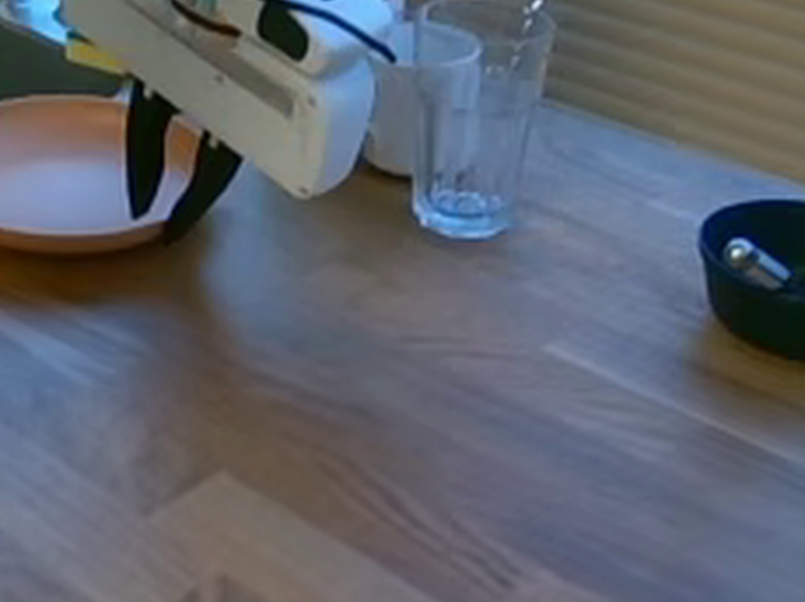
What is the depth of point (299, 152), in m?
0.71
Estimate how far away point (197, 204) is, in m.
0.79
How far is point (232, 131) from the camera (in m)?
0.74
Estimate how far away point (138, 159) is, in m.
0.81
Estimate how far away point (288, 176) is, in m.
0.73
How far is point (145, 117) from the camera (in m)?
0.79
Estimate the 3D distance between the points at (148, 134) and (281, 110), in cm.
11.0
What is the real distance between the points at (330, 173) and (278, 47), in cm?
7.5
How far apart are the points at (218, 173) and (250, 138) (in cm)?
4.3
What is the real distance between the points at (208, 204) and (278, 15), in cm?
15.5
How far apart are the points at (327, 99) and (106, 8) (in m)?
0.16
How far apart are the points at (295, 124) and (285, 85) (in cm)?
2.0
